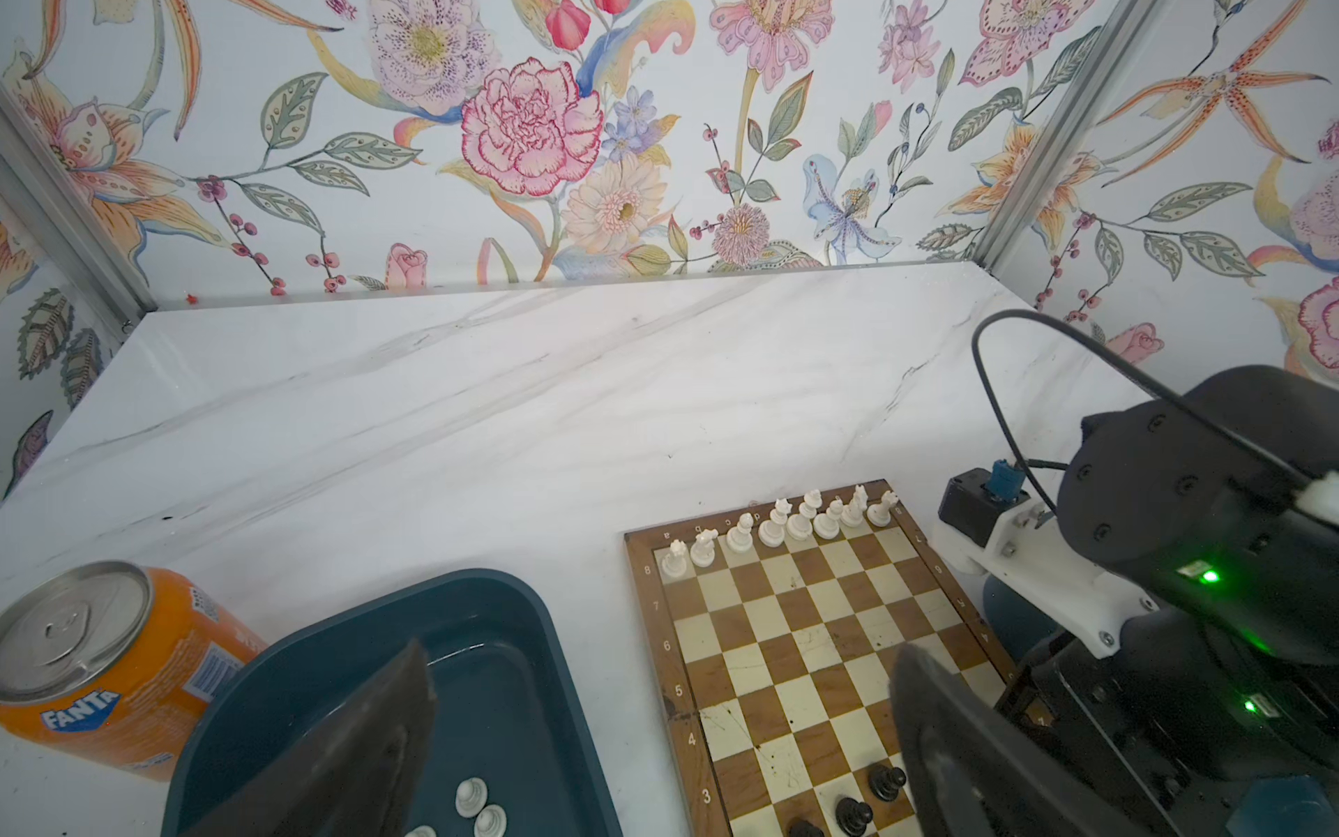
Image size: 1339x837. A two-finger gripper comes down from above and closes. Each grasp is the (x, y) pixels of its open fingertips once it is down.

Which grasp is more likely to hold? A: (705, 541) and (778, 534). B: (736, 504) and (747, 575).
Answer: B

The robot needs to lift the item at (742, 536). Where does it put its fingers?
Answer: [[734, 508], [744, 568]]

